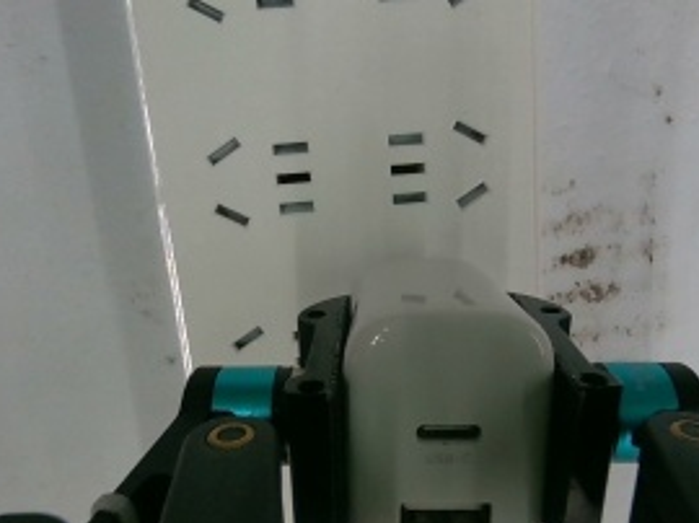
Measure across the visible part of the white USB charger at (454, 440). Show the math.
True size: about 2.8 cm
Endpoints: (350, 440), (542, 440)
Apparent size = 542 - 350 = 192 px
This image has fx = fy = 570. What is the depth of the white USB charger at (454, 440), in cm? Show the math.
Depth = focal length * true size / apparent size = 570 * 2.8 / 192 = 8.3 cm
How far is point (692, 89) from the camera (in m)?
0.15
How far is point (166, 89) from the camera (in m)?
0.12
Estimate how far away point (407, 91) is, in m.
0.12
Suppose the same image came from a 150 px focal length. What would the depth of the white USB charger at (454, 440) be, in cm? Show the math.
Depth = focal length * true size / apparent size = 150 * 2.8 / 192 = 2.2 cm
